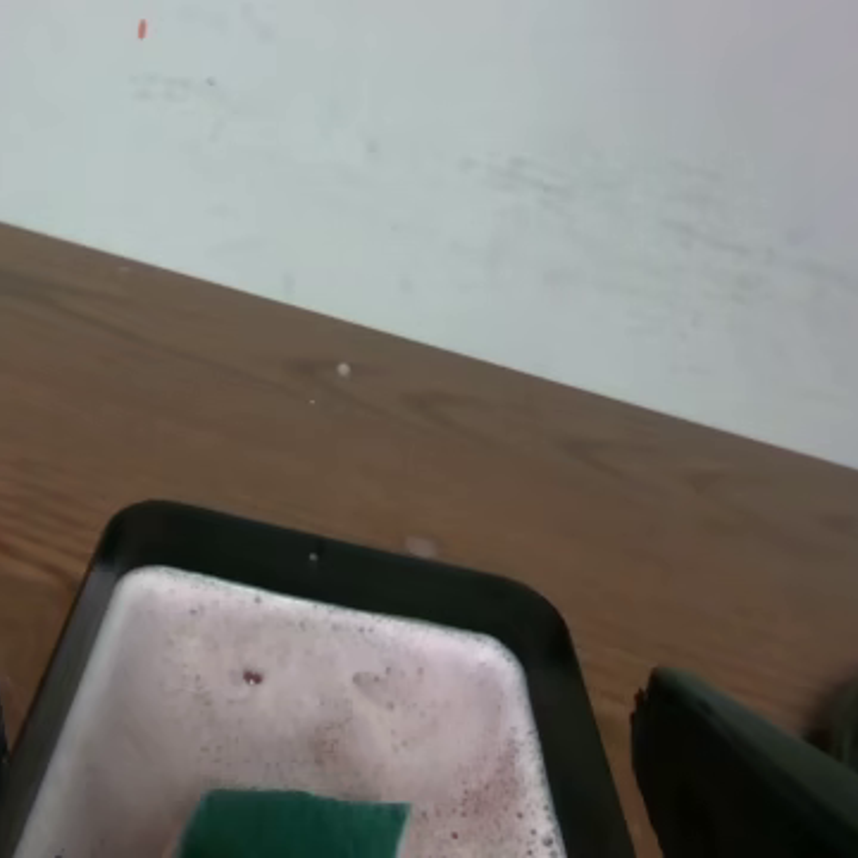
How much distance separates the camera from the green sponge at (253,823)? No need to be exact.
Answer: 22cm
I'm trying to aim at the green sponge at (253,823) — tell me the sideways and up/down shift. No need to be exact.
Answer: 2cm to the left, 12cm down
